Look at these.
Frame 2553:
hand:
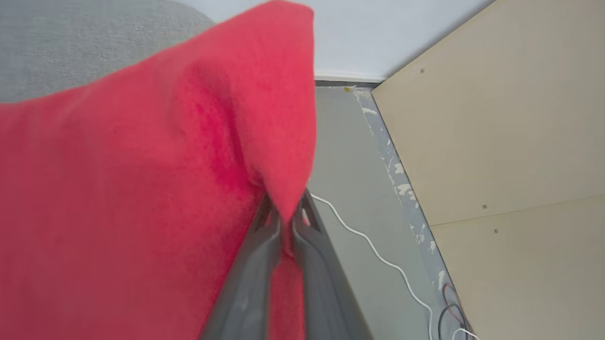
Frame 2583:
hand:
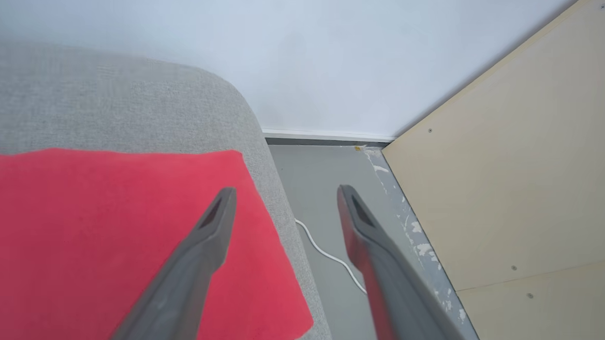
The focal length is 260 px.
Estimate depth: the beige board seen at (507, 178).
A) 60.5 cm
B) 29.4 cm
A
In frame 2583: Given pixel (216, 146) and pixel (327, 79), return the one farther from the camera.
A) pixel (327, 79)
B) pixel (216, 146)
A
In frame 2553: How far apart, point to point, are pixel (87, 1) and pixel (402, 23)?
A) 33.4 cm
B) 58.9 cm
B
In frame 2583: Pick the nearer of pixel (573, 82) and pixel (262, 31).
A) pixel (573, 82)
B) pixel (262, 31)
B
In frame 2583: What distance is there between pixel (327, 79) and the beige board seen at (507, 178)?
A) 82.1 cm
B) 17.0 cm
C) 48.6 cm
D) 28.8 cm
C
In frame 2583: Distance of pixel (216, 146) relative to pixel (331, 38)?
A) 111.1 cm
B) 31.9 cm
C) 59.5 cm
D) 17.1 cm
B
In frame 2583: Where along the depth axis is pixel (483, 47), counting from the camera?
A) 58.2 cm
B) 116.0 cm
A
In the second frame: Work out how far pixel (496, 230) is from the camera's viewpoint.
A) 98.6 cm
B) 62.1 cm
B
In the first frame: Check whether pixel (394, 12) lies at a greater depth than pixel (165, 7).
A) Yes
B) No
A
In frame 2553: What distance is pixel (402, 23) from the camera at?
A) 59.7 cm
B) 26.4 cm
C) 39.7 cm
A
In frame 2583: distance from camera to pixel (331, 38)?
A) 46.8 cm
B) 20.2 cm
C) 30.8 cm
A
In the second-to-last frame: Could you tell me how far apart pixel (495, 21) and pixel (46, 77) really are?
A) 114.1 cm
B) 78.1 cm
B
